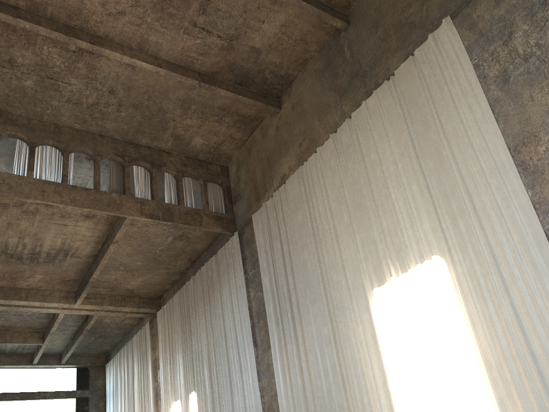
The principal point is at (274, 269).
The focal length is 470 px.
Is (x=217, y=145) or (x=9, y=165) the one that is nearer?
(x=217, y=145)

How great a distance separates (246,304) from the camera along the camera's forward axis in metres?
14.4

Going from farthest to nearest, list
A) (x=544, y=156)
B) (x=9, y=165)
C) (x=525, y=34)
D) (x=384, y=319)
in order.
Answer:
(x=9, y=165), (x=384, y=319), (x=525, y=34), (x=544, y=156)

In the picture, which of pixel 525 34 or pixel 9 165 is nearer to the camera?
pixel 525 34

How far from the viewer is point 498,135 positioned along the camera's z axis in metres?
7.90

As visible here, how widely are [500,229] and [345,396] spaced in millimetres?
4793

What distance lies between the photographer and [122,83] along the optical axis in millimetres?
12916

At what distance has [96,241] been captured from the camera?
52.7 feet

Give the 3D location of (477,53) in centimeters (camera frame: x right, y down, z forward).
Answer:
(370, -394, 860)

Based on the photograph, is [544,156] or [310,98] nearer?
[544,156]

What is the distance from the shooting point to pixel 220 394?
1517 centimetres

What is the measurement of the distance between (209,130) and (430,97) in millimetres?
7930

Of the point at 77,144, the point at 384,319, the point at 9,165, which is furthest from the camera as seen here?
the point at 9,165

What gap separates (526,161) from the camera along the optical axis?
24.9 ft

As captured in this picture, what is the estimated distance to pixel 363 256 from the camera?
33.6 feet

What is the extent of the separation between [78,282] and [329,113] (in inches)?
481

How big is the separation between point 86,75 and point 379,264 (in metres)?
9.16

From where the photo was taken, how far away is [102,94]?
43.1 ft

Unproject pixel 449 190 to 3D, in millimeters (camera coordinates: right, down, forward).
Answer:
(3193, -1441, 8594)

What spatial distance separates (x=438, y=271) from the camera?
8.57 m

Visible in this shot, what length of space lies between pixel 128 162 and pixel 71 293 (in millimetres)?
7443

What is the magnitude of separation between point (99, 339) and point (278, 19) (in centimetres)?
1941

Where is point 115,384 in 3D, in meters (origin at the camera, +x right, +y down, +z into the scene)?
(-8.62, 6.22, 25.46)
